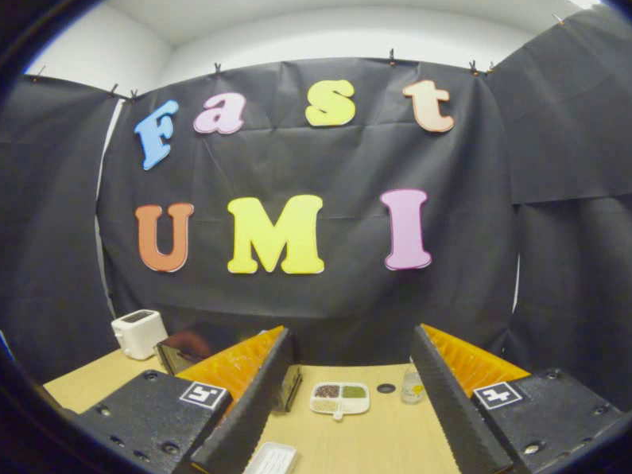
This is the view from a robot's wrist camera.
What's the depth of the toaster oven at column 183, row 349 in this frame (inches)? 21.7 inches
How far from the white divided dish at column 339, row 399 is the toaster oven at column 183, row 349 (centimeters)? 44.6 centimeters
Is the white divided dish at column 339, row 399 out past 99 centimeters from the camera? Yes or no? No
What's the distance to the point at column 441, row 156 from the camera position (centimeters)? 79.6 centimeters
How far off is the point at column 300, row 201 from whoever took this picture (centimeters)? 89.5 centimeters
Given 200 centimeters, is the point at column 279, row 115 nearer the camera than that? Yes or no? Yes
